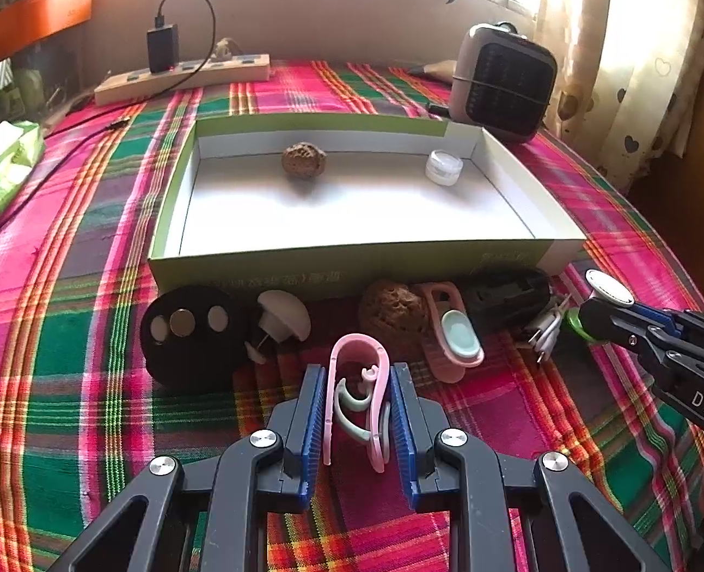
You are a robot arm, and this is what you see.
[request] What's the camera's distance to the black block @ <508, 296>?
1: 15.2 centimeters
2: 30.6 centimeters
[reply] 1: 15.2 centimeters
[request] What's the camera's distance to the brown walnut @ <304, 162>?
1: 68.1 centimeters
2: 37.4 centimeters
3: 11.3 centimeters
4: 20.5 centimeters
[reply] 4: 20.5 centimeters
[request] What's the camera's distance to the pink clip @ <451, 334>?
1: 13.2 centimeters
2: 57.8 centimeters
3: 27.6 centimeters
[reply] 1: 13.2 centimeters
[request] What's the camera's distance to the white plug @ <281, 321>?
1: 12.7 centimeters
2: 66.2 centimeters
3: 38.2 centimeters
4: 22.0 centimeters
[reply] 1: 12.7 centimeters
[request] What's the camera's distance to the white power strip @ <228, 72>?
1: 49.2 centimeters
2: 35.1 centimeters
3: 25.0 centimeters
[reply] 2: 35.1 centimeters
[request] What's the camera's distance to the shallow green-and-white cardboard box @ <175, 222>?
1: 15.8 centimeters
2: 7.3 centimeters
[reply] 1: 15.8 centimeters
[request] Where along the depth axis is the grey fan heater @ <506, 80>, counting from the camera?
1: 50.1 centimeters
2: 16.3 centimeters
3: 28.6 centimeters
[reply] 3: 28.6 centimeters
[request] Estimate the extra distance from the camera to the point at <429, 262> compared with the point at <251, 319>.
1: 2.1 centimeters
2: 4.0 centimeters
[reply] 1: 2.1 centimeters
